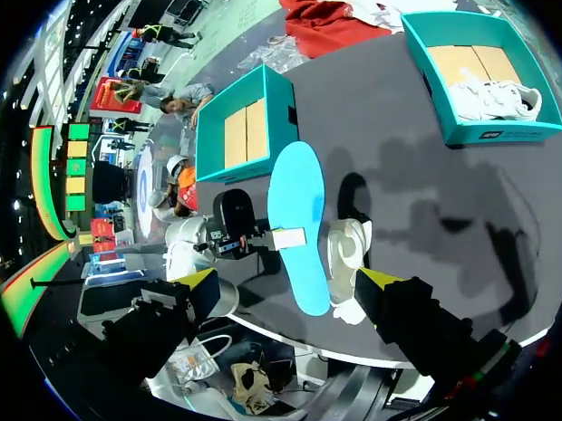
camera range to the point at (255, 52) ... 165.2 cm
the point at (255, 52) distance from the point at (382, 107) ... 209.8 cm
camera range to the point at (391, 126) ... 37.7 cm
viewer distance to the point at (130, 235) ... 581.9 cm
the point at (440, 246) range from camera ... 32.5 cm
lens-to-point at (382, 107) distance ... 38.1 cm
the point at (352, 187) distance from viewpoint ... 45.8 cm
